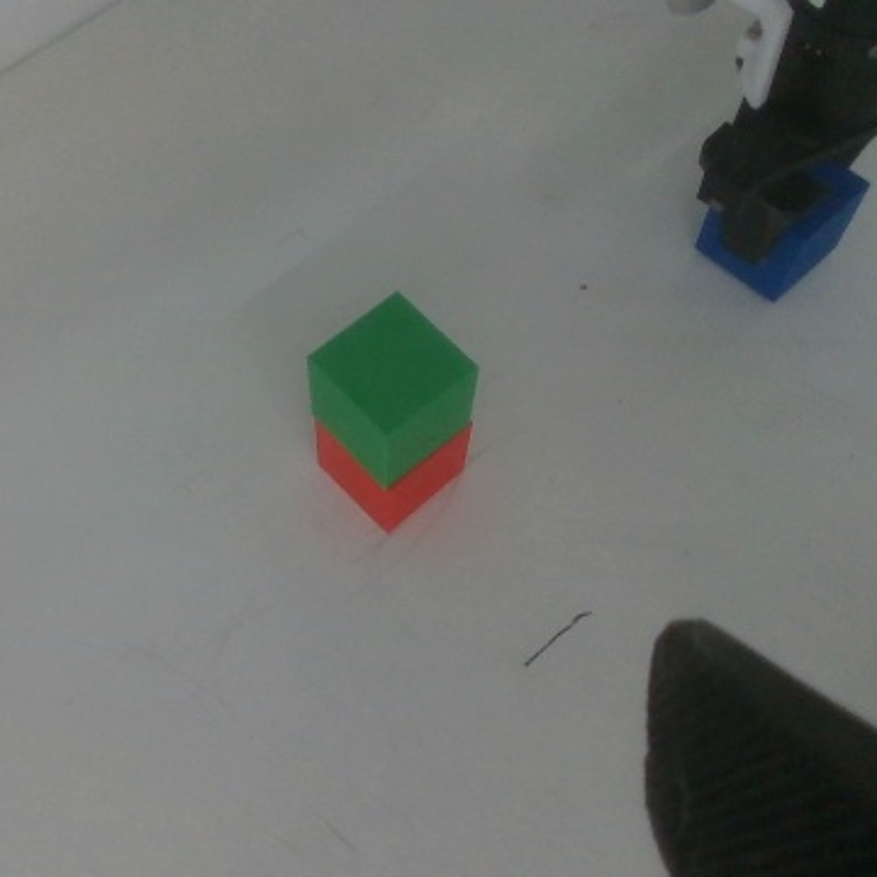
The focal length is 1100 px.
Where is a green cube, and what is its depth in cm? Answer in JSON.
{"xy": [390, 376], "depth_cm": 42.6}
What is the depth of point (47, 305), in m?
0.600
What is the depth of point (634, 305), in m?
0.562
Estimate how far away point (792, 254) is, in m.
0.512
